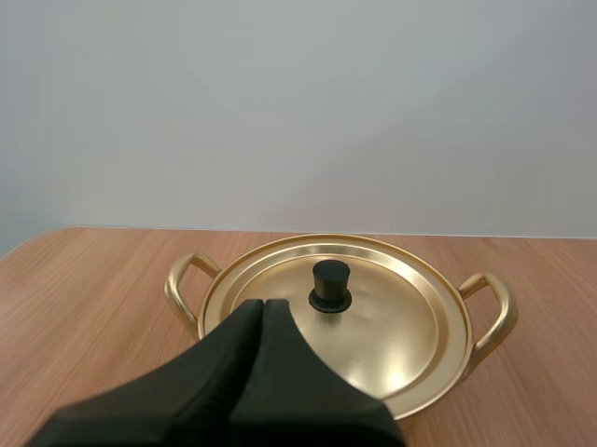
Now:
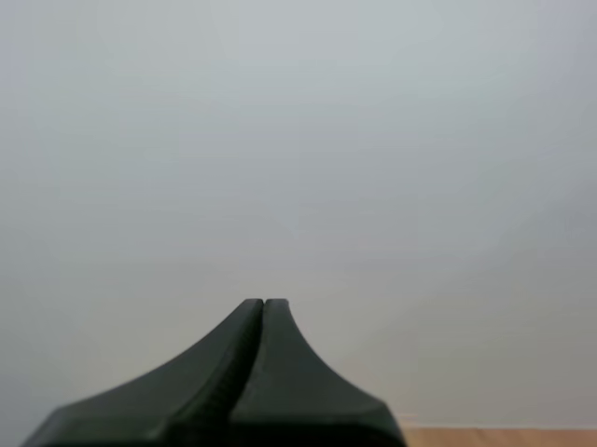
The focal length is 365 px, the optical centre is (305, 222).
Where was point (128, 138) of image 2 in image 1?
out of view
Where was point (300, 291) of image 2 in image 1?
[296, 65]
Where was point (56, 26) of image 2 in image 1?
out of view
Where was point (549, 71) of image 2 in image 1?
out of view
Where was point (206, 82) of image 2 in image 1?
out of view
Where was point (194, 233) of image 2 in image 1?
out of view
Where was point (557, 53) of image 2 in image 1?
out of view
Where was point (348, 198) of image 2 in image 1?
out of view
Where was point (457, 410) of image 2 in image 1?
[467, 219]
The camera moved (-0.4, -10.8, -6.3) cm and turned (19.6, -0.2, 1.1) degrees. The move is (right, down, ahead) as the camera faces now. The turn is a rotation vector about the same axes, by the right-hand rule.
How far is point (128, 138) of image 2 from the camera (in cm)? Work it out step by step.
Same point in image 1: out of view, so can't triangulate
Depth: about 39.5 cm
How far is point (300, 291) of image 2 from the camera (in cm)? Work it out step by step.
Same point in image 1: (296, 65)
Lens distortion: small
With the camera's turn undone = (296, 65) rotated by (-19.6, 0.2, -1.1) degrees = (296, 199)
Disparity in y = 199 - 291 = -92 px
Pixels from centre = 199 - 222 = -23 px
Depth = (focal length * move down - pixels from centre * move ahead) / disparity = (365 * (-10.8) - (-23) * (-6.3)) / (-92) = (-3942 - 144.9) / (-92) = -4086.9 / (-92) = 44.4 cm
